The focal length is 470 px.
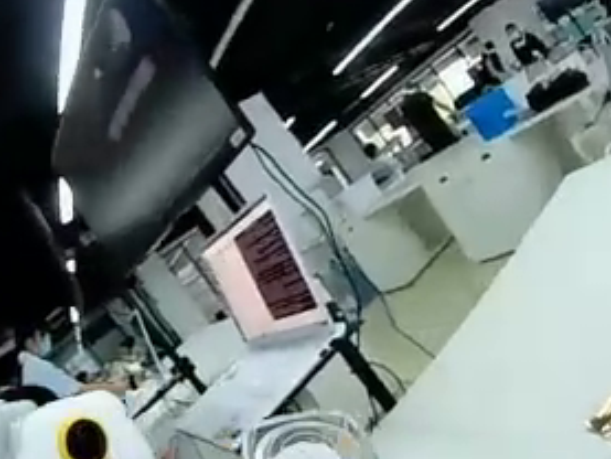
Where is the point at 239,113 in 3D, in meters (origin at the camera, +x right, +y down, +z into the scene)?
(-0.084, -0.149, 0.580)

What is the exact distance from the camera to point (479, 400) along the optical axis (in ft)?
1.735

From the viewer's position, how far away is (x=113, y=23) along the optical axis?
641 mm

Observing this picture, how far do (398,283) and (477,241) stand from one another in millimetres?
1041

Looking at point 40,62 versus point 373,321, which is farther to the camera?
point 373,321

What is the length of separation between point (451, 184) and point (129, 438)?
3.007 m

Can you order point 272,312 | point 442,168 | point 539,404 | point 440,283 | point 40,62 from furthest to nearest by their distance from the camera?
point 440,283 → point 442,168 → point 40,62 → point 272,312 → point 539,404

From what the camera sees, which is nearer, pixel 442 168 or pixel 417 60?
pixel 442 168

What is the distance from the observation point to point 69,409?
187mm

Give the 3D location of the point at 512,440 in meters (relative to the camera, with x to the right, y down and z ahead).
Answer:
(0.218, 0.216, 0.417)

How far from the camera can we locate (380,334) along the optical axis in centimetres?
330.6

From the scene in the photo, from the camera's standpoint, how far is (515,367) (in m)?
0.538

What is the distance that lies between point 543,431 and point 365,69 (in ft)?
17.898

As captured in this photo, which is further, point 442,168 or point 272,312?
point 442,168

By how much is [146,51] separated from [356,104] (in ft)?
16.551

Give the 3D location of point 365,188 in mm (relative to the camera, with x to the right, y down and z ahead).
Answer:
(514, -359, 4027)

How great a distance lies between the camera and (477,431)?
1.556 ft

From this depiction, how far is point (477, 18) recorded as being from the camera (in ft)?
17.249

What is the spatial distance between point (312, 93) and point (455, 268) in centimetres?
292.0

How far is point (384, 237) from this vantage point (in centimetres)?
395.9

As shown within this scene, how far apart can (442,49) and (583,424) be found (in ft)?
18.409

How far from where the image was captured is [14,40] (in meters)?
2.124

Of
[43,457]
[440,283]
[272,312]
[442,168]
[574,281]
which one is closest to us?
[43,457]
